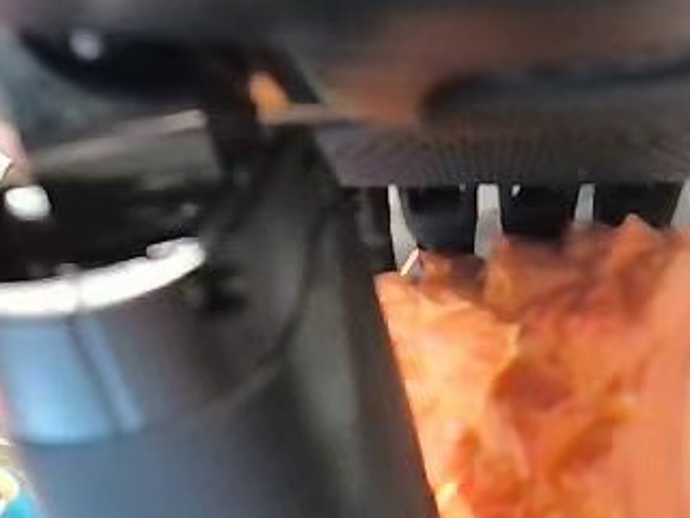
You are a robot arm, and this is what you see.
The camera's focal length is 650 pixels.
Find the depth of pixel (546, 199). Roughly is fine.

12 cm.

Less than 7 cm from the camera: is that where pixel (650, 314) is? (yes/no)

no

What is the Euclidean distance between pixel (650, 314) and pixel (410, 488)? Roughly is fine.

Estimated: 5 cm.

